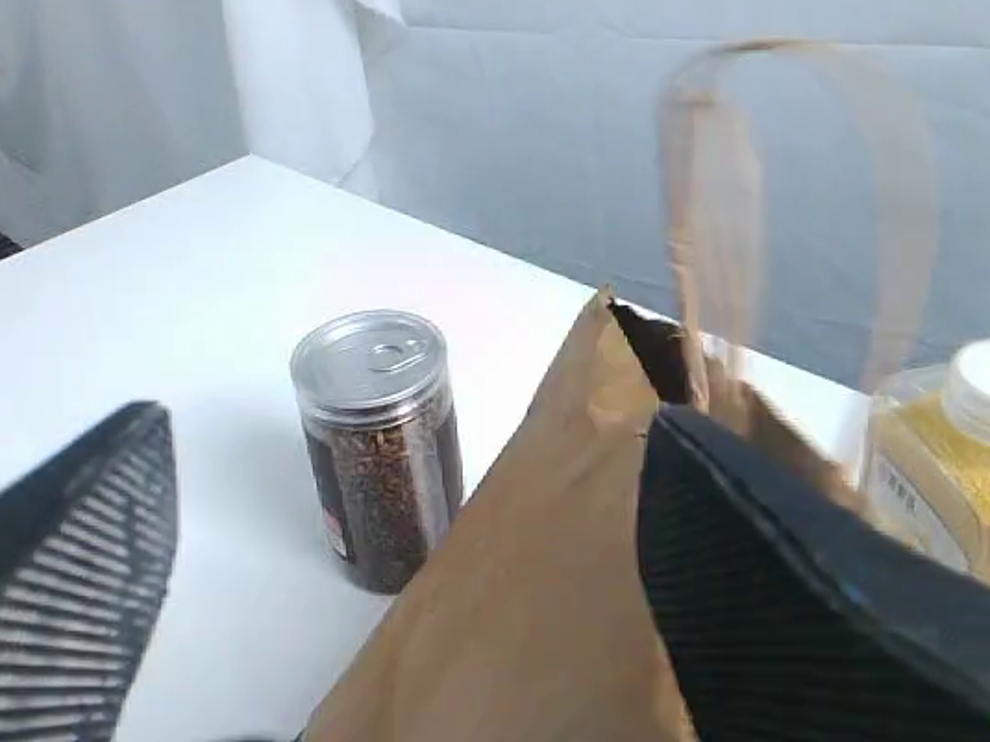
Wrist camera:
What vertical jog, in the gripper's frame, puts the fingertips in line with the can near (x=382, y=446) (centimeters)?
down 14.3

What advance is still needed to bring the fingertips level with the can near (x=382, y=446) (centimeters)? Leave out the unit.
24.6

